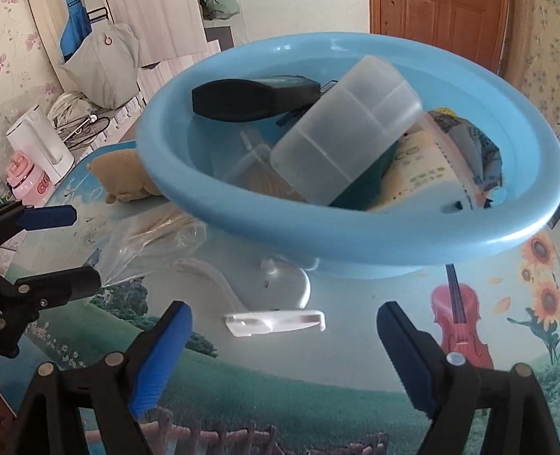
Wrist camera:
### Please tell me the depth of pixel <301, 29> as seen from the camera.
118.2 centimeters

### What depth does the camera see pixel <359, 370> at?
12.0 centimeters

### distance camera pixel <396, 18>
101.9 centimeters

